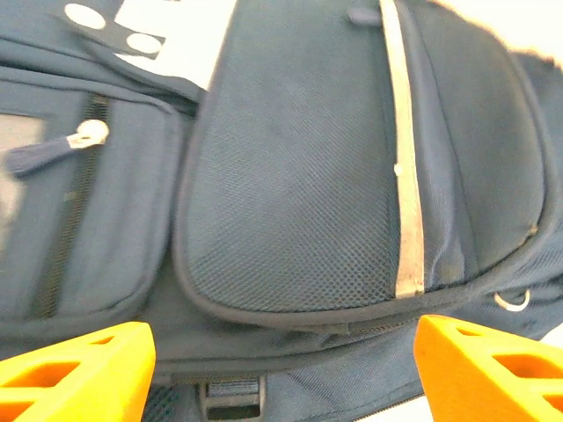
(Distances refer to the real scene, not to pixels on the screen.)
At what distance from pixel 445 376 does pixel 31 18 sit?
257 mm

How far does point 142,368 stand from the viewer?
88 millimetres

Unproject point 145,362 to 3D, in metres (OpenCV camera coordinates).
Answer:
(-0.035, 0.040, 0.090)

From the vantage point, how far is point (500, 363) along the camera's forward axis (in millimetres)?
70

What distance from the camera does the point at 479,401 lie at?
0.065 m

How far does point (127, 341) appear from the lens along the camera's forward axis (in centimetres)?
8.1

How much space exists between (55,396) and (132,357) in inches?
0.97

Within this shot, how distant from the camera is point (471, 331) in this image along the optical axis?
8.0 cm

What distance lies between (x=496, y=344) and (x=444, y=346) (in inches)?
0.42

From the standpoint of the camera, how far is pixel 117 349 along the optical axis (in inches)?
2.99

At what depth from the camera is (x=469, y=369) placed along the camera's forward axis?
68 mm

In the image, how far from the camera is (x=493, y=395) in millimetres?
61

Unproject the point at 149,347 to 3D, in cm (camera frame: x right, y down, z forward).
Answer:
(-3.5, 3.7, 9.3)

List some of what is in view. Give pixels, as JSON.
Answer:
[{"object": "mesh pocket", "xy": [290, 202]}]
